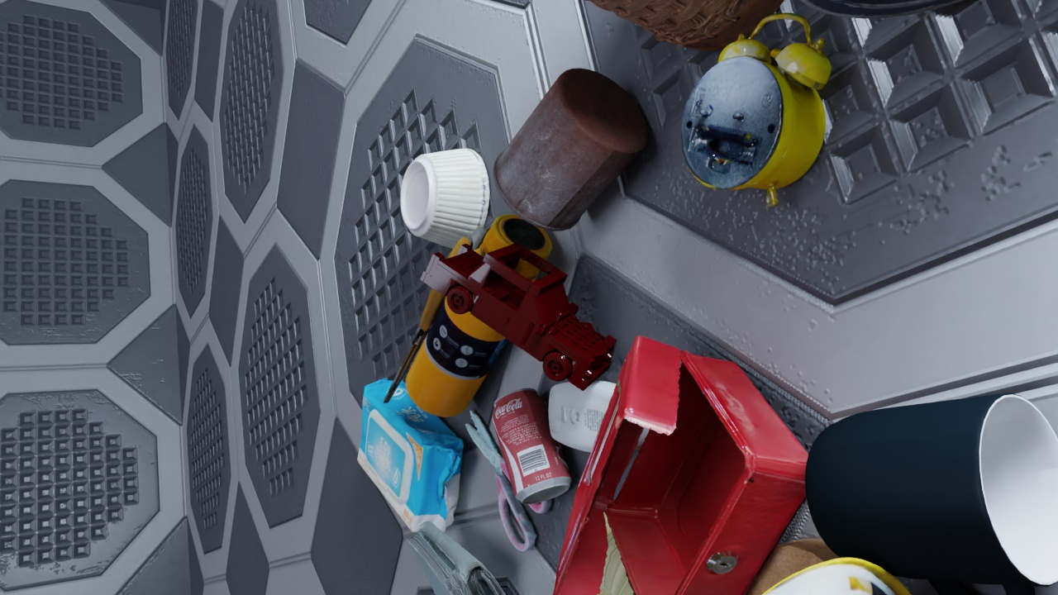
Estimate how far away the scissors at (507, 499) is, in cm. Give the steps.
Edge pixels: (469, 410), (532, 549)
Actual size across the view ≈ 15.8 cm
Apparent size = √((532 − 469)² + (549 − 410)²) = 153 px
Focal length ≈ 760 px
Depth = focal length × actual size ÷ apparent size = 760 × 15.8 ÷ 153 = 78.5 cm
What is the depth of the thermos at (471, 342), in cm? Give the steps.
Edge pixels: (519, 216), (421, 409)
Actual size across the view ≈ 21.9 cm
Apparent size = √((519 − 421)² + (409 − 216)²) = 216 px
Depth = focal length × actual size ÷ apparent size = 760 × 21.9 ÷ 216 = 77.1 cm
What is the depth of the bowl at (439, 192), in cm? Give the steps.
Edge pixels: (449, 149), (448, 247)
Actual size across the view ≈ 11.0 cm
Apparent size = √((449 − 448)² + (247 − 149)²) = 98 px
Depth = focal length × actual size ÷ apparent size = 760 × 11.0 ÷ 98 = 85.3 cm
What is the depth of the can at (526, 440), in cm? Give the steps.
Edge pixels: (510, 393), (548, 501)
Actual size across the view ≈ 10.6 cm
Apparent size = √((548 − 510)² + (501 − 393)²) = 114 px
Depth = focal length × actual size ÷ apparent size = 760 × 10.6 ÷ 114 = 70.7 cm
